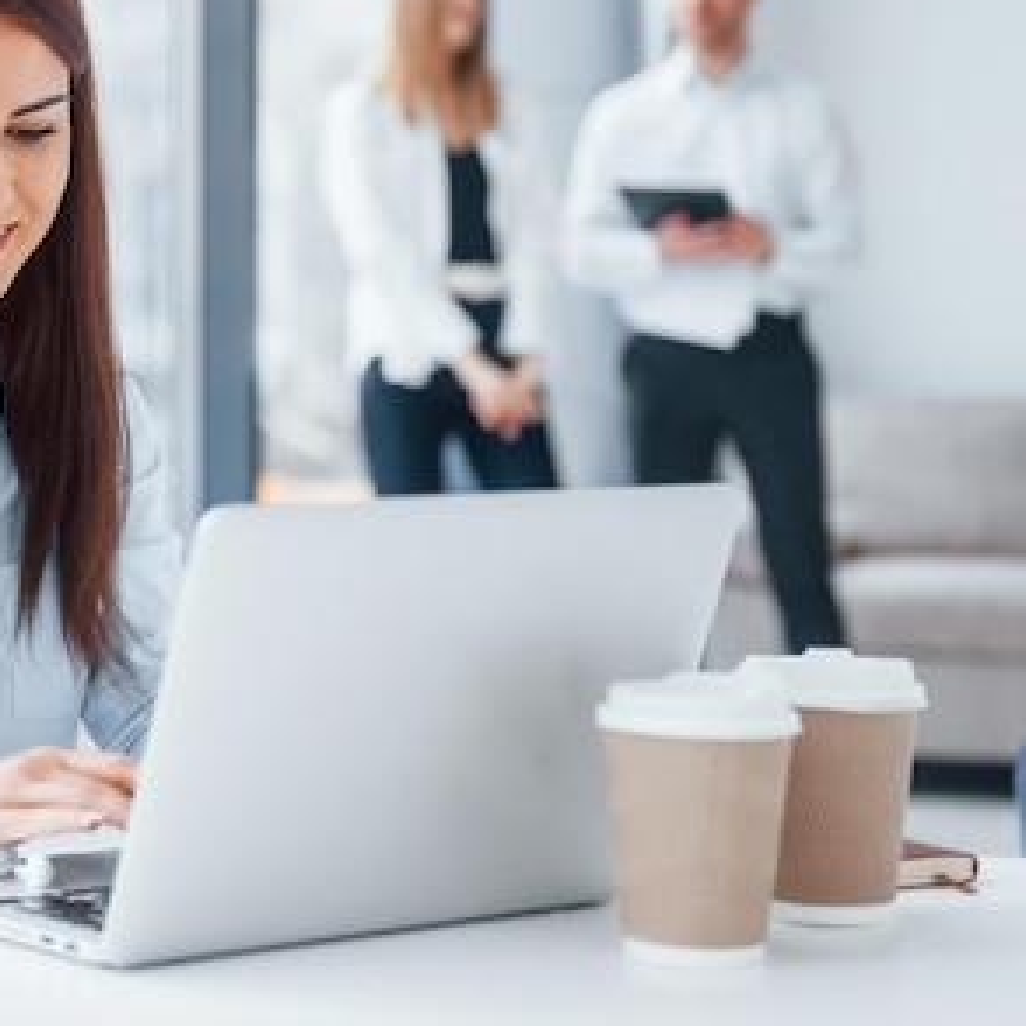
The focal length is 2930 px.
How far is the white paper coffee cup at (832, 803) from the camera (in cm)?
147.9
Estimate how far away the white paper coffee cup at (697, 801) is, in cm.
135.3
